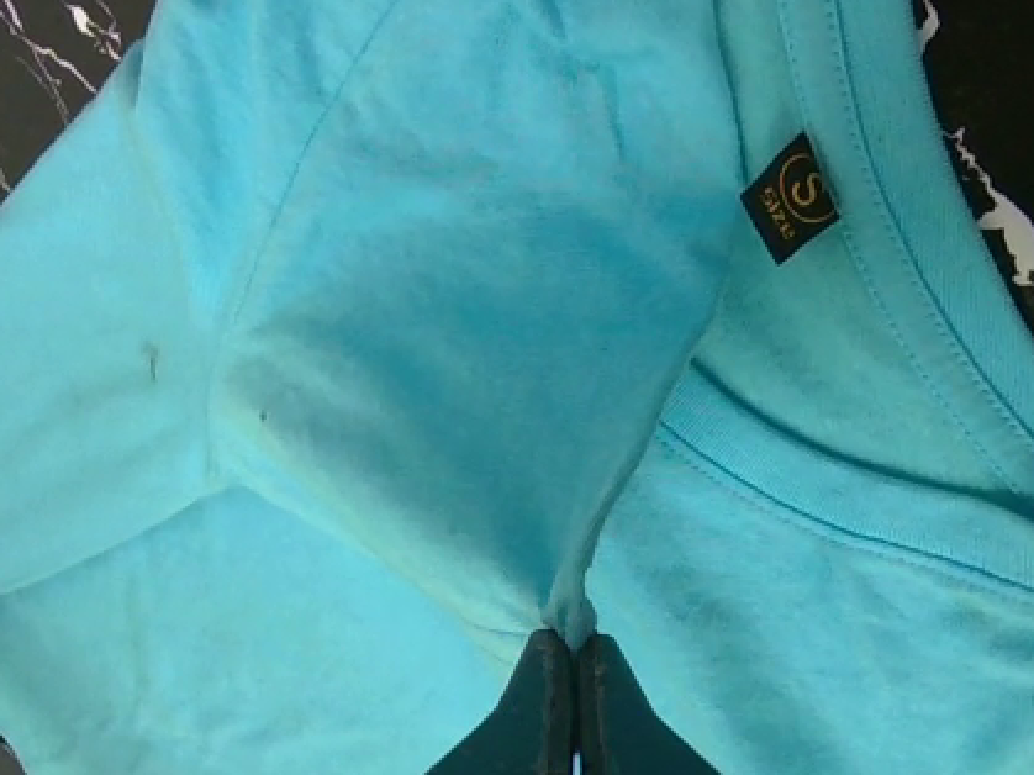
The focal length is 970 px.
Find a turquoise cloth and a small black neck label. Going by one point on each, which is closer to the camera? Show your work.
Turquoise cloth: at (285, 406), depth ~ 23.5 cm
Small black neck label: at (788, 203), depth ~ 18.1 cm
Comparison: 18.1 < 23.5
Closer: small black neck label
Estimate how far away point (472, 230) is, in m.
0.212
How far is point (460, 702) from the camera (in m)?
0.326
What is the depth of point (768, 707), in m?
0.254
